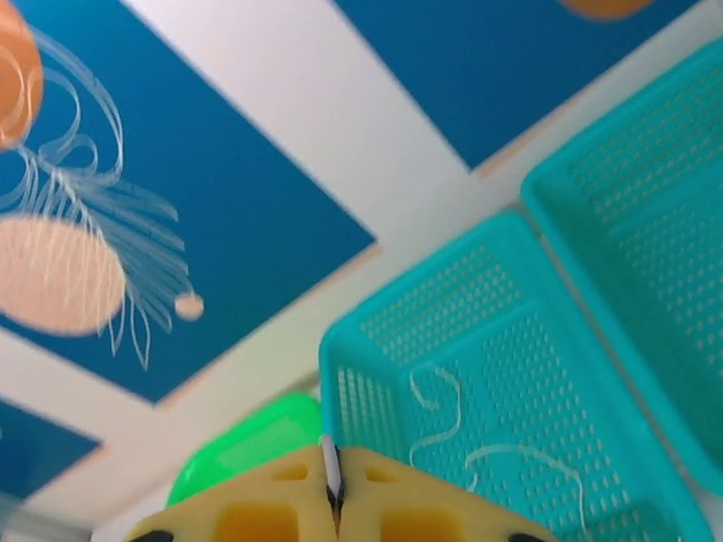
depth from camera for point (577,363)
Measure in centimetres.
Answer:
I'd say 49.4 cm.
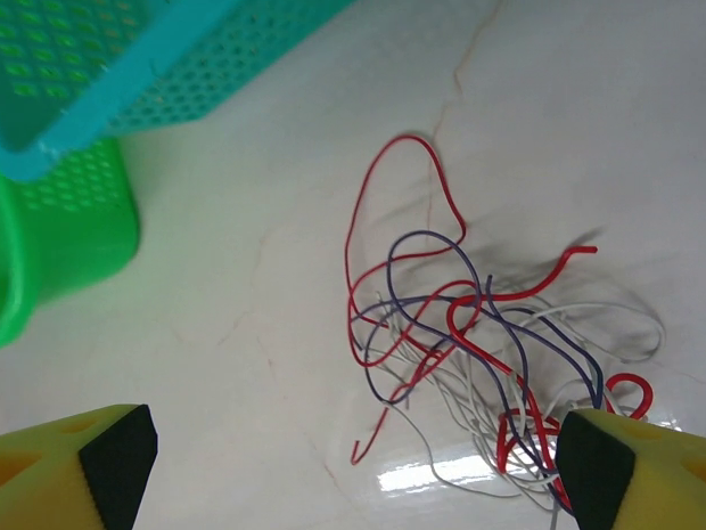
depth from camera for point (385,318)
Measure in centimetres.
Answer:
I'd say 23.6 cm.
